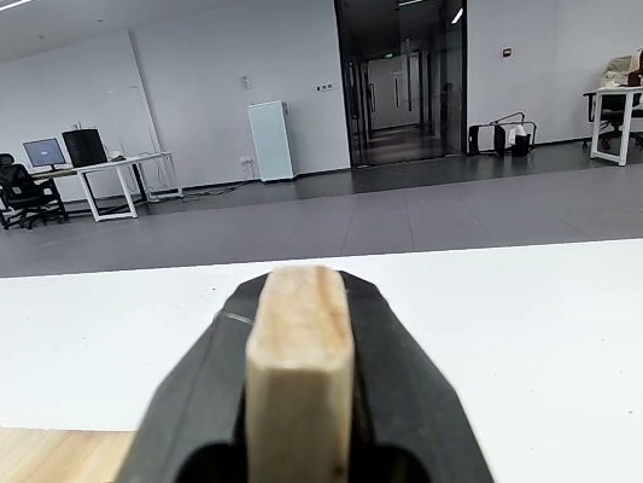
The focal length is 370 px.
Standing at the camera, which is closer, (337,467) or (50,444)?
(337,467)

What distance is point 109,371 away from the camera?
0.277m

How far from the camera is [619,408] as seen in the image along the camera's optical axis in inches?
7.51

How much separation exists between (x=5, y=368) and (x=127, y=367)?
0.389ft

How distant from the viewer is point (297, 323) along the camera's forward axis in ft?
0.219

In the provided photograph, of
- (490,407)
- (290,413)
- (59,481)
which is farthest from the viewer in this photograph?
(490,407)

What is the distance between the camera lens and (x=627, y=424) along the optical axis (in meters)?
0.180

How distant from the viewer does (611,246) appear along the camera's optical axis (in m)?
0.378

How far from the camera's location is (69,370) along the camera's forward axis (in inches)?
11.27

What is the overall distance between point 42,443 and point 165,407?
0.184 m

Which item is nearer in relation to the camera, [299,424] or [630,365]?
[299,424]

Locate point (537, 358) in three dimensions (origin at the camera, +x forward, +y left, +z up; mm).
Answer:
(234, -137, -74)

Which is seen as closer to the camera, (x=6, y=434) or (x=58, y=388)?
(x=6, y=434)

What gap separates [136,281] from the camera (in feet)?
1.473

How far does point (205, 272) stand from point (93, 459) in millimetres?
290

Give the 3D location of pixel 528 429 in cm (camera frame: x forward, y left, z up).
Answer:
(18.5, -10.5, -9.5)

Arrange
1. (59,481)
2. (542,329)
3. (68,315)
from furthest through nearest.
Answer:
(68,315), (542,329), (59,481)

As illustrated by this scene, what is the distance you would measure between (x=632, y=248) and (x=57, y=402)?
518 mm

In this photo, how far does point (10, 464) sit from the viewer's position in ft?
0.550

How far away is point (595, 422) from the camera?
0.184 meters

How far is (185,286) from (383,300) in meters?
0.376

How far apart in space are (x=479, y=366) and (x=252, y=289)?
202 mm

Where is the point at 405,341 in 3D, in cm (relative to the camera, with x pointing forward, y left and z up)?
(6.9, -1.6, -1.9)
